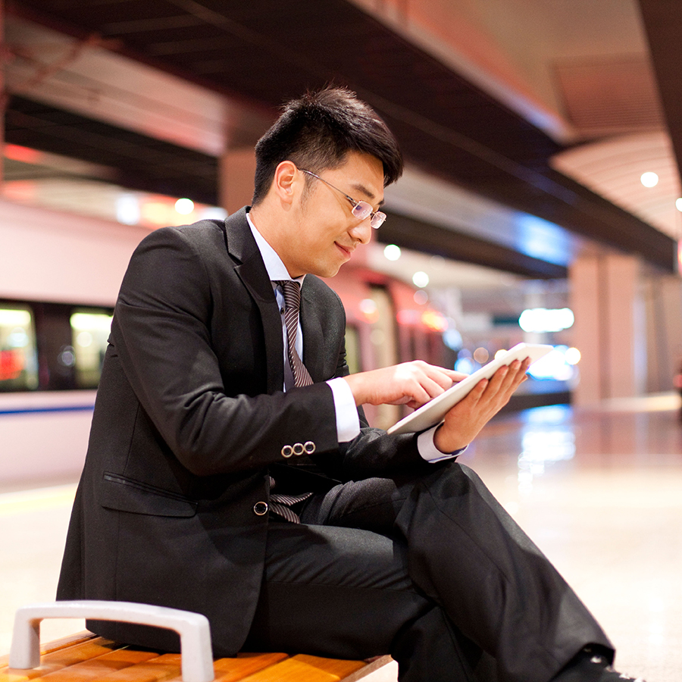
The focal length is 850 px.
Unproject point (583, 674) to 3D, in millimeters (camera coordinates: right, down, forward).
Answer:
(440, 606, 1547)

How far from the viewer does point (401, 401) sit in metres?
1.90

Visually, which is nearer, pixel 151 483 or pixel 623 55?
pixel 151 483

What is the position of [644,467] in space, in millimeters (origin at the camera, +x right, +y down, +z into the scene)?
(3175, 1320, 8914)

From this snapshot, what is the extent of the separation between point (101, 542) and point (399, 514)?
62 centimetres

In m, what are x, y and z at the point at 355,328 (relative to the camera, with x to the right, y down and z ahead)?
(0.21, -0.18, 12.54)

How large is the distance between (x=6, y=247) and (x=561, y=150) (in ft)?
28.9

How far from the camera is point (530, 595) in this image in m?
1.63

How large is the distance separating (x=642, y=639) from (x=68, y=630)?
235 cm

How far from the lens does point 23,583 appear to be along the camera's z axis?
4332 millimetres

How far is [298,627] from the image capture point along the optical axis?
5.83ft

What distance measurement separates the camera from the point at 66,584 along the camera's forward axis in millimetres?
1880

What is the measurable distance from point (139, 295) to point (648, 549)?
4.15m

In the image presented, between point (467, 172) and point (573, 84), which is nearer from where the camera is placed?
point (573, 84)

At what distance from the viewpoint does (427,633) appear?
5.72 ft

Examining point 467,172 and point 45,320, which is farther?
point 467,172

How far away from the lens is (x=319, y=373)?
6.79ft

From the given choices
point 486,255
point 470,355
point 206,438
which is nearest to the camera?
point 206,438

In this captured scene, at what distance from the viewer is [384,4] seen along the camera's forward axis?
7.80 m

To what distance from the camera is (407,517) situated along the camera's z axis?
178 centimetres

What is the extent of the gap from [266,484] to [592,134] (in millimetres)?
12289

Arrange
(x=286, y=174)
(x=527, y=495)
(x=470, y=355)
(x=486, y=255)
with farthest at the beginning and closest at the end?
1. (x=470, y=355)
2. (x=486, y=255)
3. (x=527, y=495)
4. (x=286, y=174)

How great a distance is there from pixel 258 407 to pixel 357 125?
0.68 meters
